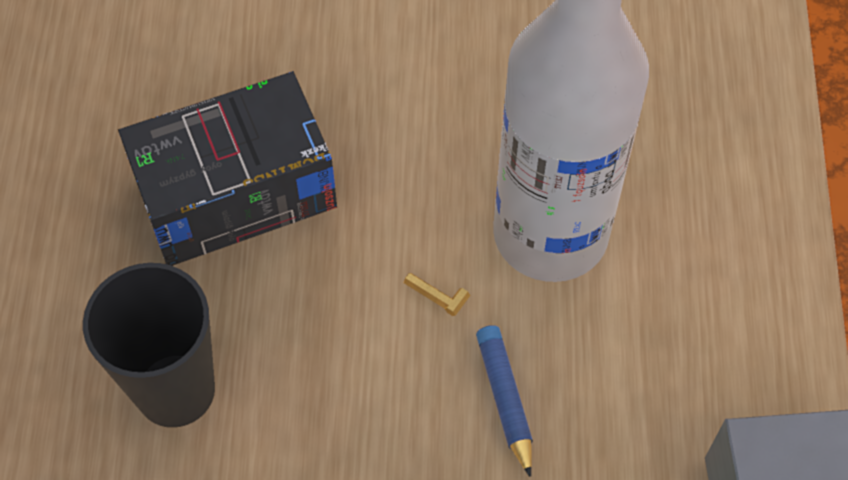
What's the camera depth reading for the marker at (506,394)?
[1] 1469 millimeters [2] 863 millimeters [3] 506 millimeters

[2] 863 millimeters

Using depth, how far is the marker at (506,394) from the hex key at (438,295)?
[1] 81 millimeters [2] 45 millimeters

[1] 81 millimeters

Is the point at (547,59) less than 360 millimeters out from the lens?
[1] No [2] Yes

[1] No

